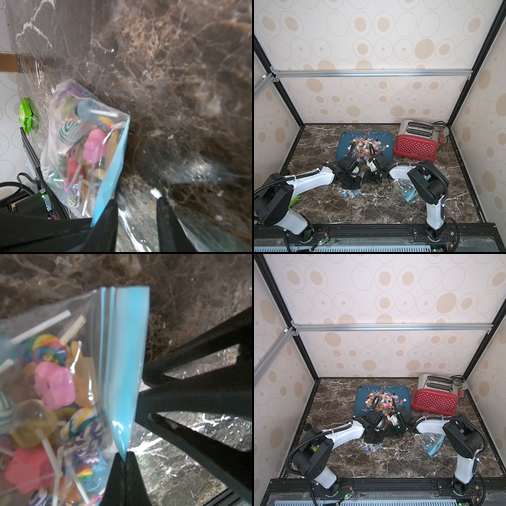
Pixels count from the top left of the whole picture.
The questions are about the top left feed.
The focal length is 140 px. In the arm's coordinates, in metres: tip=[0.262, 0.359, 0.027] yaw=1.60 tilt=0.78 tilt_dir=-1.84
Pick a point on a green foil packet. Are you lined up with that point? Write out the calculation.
Green foil packet: pixel (26, 116)
Going straight down, the gripper lands at: (152, 193)
Error right in the picture: about -0.366 m
Error up in the picture: about 0.007 m
Picture right, in the arm's axes = (cos(yaw), sin(yaw)) = (cos(1.60), sin(1.60)) = (-0.029, 1.000)
Picture up, in the arm's axes = (-sin(yaw), cos(yaw)) = (-1.000, -0.029)
Move = error right * picture right + error up * picture up = -0.366 * (-0.029, 1.000) + 0.007 * (-1.000, -0.029) = (0.004, -0.366) m
Target = tip + move = (0.262, 0.359) + (0.004, -0.366) = (0.266, -0.007) m
Length of the move = sqrt(0.004^2 + (-0.366)^2) = 0.366 m
Lined up (within 0.02 m)? 0.366 >= 0.02, so no
